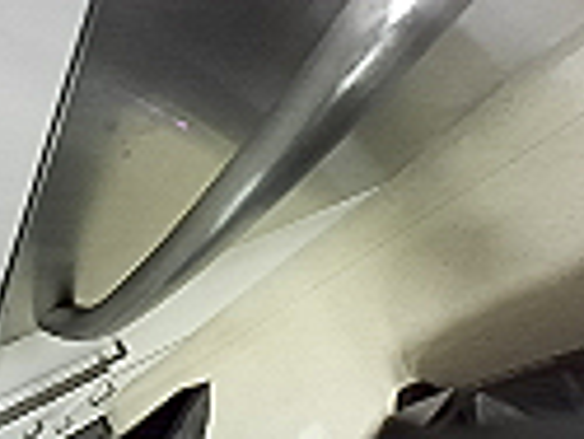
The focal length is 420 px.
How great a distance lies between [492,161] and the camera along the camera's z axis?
81.7cm

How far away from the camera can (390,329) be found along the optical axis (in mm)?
1047

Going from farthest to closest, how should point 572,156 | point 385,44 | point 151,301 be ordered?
1. point 572,156
2. point 151,301
3. point 385,44

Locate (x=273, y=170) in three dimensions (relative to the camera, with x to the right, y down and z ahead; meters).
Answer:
(-0.006, -0.016, 0.140)

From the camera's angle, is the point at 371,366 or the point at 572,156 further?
the point at 371,366

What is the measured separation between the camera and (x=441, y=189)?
890 mm

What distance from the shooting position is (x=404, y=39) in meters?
0.11

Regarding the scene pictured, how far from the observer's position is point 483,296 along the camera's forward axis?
2.897 ft

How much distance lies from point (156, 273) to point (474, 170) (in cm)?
77.7

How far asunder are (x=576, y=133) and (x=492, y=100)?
14.7 centimetres

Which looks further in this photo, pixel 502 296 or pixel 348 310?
pixel 348 310

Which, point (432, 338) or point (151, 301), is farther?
point (432, 338)

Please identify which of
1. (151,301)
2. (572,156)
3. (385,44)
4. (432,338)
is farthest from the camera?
(432,338)

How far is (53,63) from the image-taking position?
12.3 centimetres

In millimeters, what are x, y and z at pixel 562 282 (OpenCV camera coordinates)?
(496, 116, 787)

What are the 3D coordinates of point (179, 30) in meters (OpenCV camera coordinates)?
(-0.039, -0.065, 0.144)

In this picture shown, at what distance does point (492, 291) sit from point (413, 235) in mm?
194

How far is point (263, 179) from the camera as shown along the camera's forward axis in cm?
14.4

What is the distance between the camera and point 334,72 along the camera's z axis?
0.12 m

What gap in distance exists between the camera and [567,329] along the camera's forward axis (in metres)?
0.80

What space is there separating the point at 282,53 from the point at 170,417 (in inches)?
6.05

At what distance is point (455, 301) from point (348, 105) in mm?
895

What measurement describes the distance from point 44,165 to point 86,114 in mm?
30
